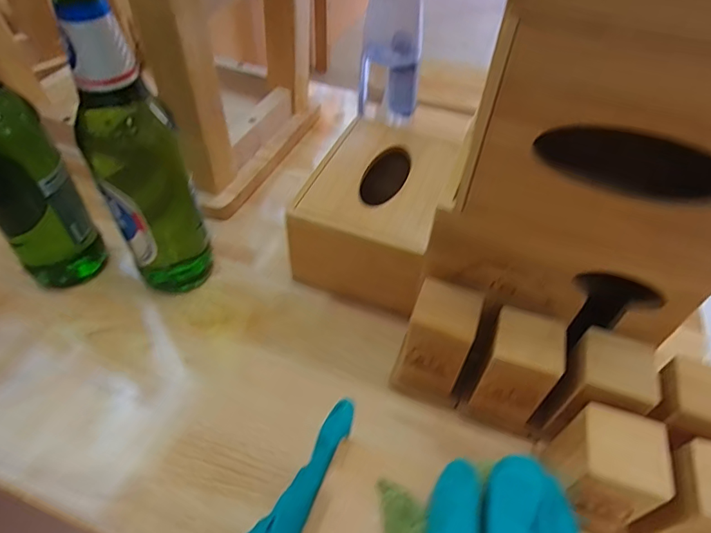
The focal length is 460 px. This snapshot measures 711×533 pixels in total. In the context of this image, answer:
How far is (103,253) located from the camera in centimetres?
43.5

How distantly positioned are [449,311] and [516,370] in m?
0.06

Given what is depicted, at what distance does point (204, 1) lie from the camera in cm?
36.7

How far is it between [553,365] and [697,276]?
9.4 centimetres

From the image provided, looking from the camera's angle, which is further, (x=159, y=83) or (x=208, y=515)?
(x=159, y=83)

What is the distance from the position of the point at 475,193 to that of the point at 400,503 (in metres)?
0.17

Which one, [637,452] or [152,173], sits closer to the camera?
[637,452]

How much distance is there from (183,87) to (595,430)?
0.40m

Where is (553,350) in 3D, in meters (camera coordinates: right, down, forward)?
(0.127, 0.054, 0.293)

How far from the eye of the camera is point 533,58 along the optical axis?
20.8 cm

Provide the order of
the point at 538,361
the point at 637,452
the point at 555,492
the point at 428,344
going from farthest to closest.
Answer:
the point at 428,344, the point at 538,361, the point at 637,452, the point at 555,492

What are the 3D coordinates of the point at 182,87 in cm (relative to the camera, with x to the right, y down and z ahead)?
(-14.6, -15.2, 38.8)

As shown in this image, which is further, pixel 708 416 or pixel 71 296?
pixel 71 296

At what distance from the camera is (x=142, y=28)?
0.35 meters

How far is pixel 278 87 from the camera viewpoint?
0.57 metres

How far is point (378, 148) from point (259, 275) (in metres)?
0.17

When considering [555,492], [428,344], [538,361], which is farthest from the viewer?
[428,344]

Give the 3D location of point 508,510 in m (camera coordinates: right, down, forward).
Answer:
(0.061, 0.097, 0.183)

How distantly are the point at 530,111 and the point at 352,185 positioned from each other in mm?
193

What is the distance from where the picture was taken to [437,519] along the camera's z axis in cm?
18.2

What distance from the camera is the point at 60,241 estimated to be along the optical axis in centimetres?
41.1

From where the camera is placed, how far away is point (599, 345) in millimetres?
301

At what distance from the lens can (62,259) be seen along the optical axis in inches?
16.29
